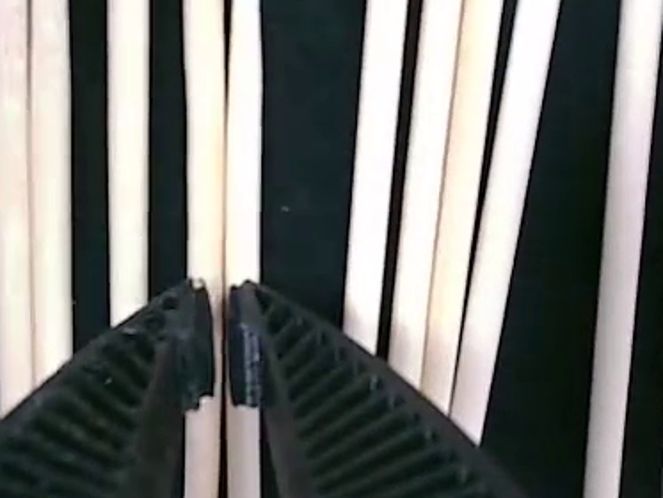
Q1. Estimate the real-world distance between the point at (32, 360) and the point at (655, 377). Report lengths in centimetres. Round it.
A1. 10

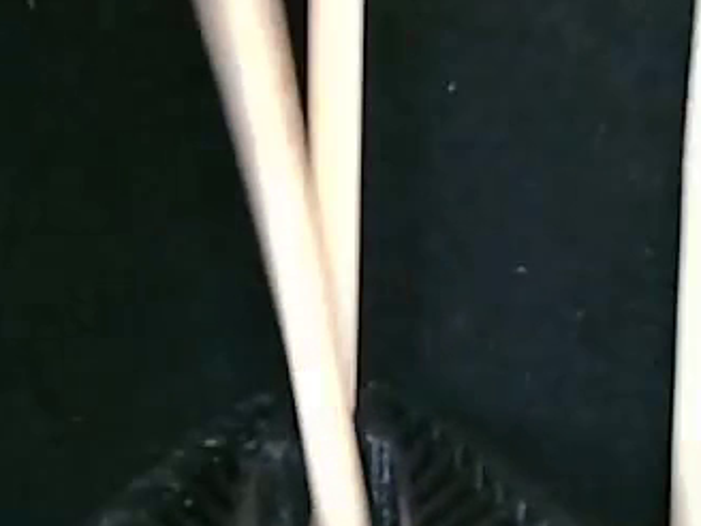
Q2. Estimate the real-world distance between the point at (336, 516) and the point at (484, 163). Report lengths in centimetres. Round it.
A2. 5

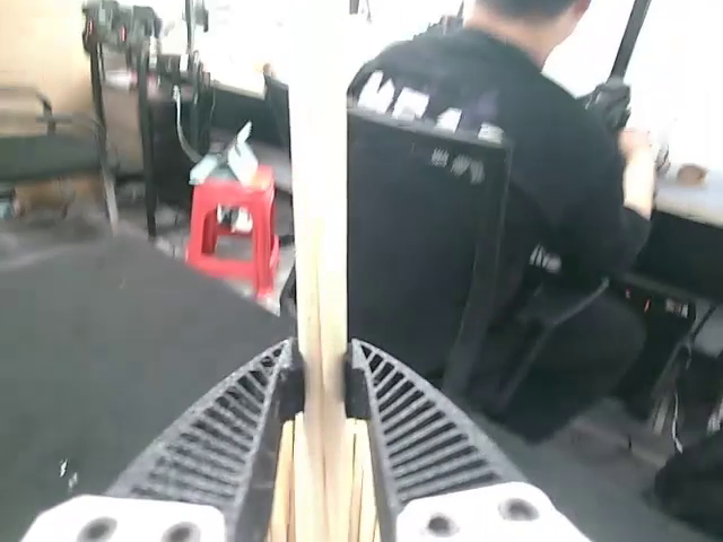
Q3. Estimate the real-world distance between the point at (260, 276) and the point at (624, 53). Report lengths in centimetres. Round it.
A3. 103

